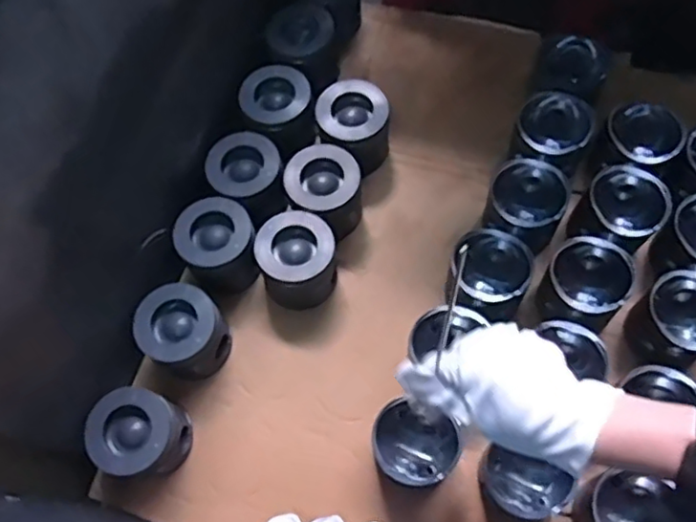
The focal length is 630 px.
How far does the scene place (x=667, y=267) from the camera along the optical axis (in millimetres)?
693

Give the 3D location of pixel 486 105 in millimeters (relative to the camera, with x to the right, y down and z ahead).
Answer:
(176, -196, 826)

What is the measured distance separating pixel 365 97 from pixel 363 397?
34.4cm

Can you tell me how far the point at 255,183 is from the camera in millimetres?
709

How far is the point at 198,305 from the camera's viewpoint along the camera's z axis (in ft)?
2.147

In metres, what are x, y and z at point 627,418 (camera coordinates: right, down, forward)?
(0.182, 0.103, 0.404)

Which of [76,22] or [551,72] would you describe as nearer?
[76,22]

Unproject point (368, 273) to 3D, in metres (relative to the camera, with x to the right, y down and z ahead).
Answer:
(0.024, 0.016, 0.737)

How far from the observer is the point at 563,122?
75.2cm

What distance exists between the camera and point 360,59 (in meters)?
0.859

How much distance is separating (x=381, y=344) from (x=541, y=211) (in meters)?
0.231

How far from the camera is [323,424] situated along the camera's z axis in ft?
2.166

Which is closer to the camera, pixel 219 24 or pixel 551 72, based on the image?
pixel 219 24

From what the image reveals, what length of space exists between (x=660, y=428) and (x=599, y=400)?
0.150 feet

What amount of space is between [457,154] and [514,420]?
1.469ft

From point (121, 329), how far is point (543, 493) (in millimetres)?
438

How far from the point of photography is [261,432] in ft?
2.180

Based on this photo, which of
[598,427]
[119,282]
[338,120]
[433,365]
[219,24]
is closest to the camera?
[598,427]

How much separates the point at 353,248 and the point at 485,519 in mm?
332

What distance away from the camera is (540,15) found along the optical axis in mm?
984

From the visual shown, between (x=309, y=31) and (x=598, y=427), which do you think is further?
(x=309, y=31)

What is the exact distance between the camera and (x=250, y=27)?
752 mm

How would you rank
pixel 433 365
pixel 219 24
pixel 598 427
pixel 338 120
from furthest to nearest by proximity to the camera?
pixel 338 120 > pixel 219 24 > pixel 433 365 > pixel 598 427
